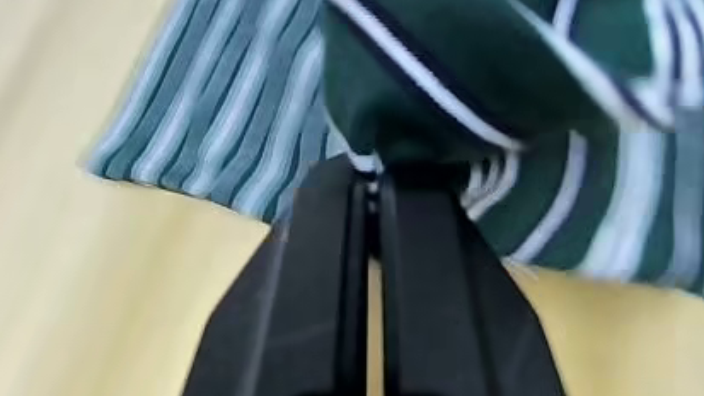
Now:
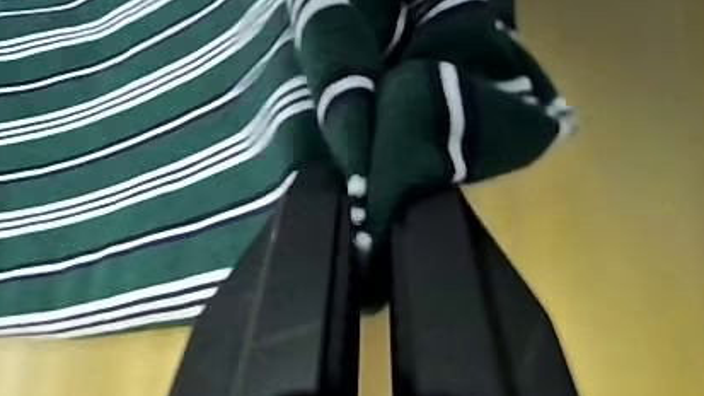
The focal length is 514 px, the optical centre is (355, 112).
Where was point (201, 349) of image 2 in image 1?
on the gripper
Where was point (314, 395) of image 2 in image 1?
on the gripper
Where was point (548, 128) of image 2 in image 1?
on the gripper
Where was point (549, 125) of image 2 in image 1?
on the gripper
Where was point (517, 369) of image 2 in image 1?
on the gripper
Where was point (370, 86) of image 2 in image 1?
moved
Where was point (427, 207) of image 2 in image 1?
on the gripper
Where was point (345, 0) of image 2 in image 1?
moved
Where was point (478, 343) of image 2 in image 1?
on the gripper
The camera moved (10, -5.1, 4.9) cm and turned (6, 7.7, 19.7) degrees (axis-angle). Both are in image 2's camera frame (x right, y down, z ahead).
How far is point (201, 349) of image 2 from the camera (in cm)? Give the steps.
Same point in image 1: it moves with the camera, so can't triangulate
Depth ≈ 6.0 cm
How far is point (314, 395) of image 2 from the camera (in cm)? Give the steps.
Same point in image 1: it moves with the camera, so can't triangulate
Depth ≈ 5.4 cm
